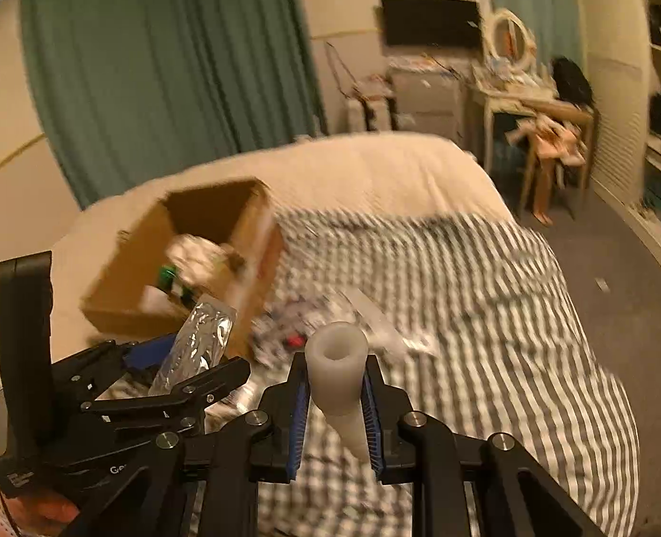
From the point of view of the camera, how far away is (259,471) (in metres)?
0.059

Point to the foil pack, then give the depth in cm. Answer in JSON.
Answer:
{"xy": [199, 343], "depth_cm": 18.3}

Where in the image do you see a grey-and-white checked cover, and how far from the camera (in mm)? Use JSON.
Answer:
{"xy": [478, 324], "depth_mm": 332}

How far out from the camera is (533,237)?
40.5 centimetres

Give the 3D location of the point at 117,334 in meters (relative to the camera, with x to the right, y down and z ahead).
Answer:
(-0.272, 0.079, 0.296)

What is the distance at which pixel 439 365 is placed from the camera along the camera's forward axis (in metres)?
0.307

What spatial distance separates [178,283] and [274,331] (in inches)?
6.11

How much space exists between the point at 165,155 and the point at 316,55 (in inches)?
51.30

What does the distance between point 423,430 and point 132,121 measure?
1843mm

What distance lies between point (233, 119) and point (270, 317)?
2385mm

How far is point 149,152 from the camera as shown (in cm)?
139.2

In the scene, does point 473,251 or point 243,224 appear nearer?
point 243,224

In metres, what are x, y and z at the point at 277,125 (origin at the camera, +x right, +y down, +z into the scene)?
(-0.448, -1.205, 2.236)

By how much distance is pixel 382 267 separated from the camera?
450 mm

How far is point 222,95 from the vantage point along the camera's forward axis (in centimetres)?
203.6

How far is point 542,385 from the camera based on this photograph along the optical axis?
9.31 inches

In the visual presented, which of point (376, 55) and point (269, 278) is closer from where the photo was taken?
point (269, 278)

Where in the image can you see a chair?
(561, 112)

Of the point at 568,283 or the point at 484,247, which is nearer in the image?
the point at 484,247

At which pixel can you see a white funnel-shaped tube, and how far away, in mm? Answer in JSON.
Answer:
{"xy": [340, 372], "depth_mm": 103}

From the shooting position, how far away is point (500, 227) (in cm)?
41.1

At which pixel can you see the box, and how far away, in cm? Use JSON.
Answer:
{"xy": [183, 262], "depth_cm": 37.6}
